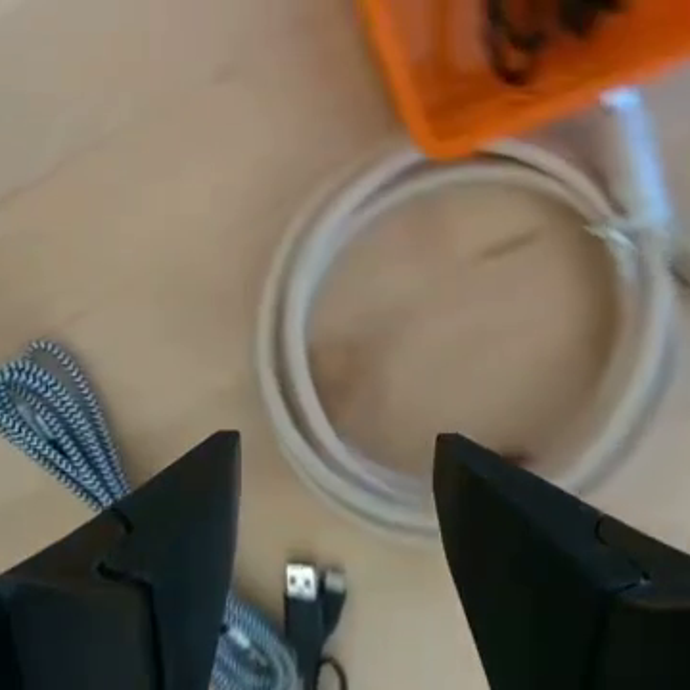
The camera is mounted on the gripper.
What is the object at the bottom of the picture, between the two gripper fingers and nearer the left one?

It is a black cable with a USB connector.

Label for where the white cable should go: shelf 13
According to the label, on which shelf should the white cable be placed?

The white cable should be placed on shelf 13.

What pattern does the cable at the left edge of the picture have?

It has a dark and light zigzag pattern on a braided covering.

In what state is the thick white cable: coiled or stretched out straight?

Coiled into a loop

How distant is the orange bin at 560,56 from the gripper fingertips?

15.8 cm

